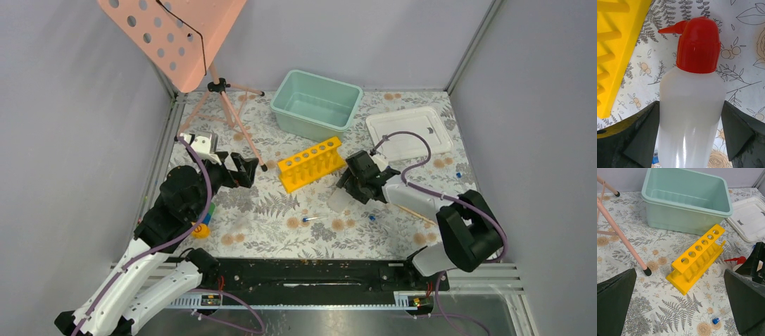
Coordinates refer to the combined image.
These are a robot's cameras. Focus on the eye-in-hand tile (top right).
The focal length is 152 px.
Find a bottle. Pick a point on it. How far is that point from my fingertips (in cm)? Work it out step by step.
Where the fingertips would meet: at (690, 104), depth ~ 14.9 cm
Bottle: at (692, 98), depth ~ 11.4 cm
Forward = object depth - fingertip depth = 11.4 - 14.9 = -3.5 cm
Right of the fingertips ~ 0.1 cm
Down from the fingertips ~ -0.9 cm
Total distance = sqrt(forward**2 + right**2 + down**2) = sqrt((-3.5)**2 + 0.1**2 + (-0.9)**2) = 3.6 cm
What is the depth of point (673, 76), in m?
0.116
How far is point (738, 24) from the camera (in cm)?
13.4
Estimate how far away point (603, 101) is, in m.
0.234
